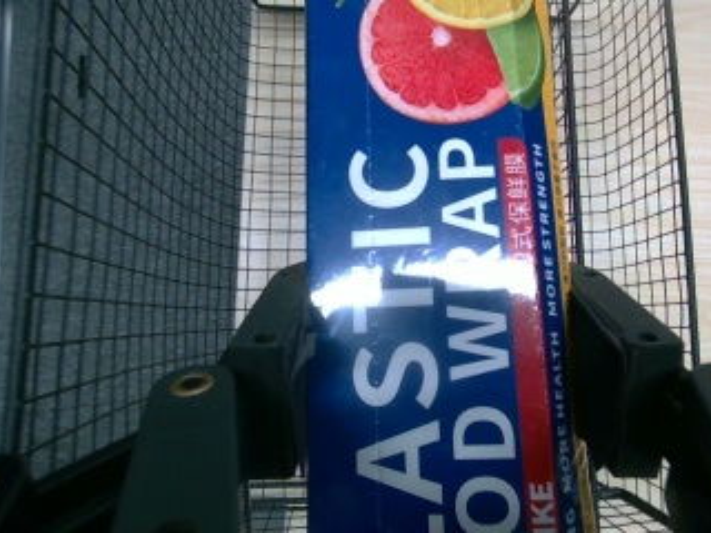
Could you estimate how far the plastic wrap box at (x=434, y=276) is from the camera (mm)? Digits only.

78

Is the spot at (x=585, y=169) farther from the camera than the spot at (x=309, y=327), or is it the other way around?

spot at (x=585, y=169)

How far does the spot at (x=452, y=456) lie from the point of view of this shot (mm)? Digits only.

72

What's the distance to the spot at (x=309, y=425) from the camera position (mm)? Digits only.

77

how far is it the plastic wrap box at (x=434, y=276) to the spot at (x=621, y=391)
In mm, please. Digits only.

32

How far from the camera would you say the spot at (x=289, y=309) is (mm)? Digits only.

78

